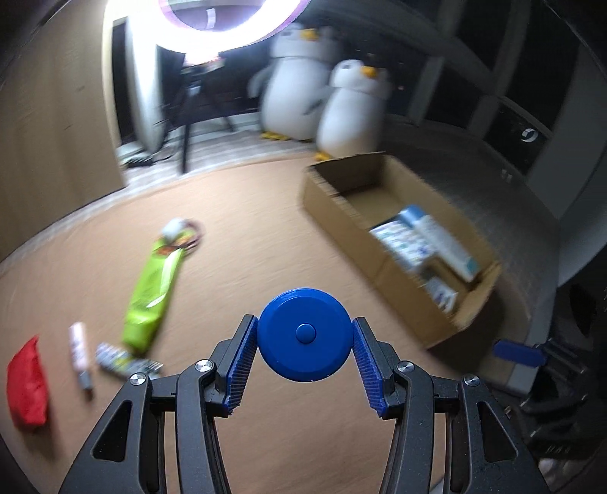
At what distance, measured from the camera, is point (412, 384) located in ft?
0.213

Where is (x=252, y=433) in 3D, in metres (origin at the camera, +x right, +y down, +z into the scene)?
(-0.045, 0.153, 0.160)

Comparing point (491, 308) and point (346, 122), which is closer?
point (491, 308)

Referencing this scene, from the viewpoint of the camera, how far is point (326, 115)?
35.0 cm

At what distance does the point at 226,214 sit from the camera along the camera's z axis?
0.301m

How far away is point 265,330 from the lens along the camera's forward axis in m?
0.106

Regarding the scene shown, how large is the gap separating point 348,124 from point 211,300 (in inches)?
13.32

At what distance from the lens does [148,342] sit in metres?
0.186

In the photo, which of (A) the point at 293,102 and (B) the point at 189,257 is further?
(A) the point at 293,102

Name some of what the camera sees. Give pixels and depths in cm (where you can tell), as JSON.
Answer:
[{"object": "carpet", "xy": [227, 236], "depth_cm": 28.0}, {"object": "box", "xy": [398, 243], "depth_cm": 26.6}, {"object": "penguins", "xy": [323, 102], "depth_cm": 34.3}, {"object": "ring light", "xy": [227, 34]}]

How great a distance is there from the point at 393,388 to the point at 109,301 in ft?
0.953

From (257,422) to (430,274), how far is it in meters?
0.259

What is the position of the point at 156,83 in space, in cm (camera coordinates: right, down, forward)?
(-28.5, -33.6, 28.4)

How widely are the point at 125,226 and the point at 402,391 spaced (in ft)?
1.190

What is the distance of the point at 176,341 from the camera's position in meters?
0.196

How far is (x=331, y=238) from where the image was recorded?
0.977 ft

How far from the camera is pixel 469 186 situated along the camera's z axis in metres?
0.513

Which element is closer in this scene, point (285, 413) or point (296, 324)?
point (296, 324)
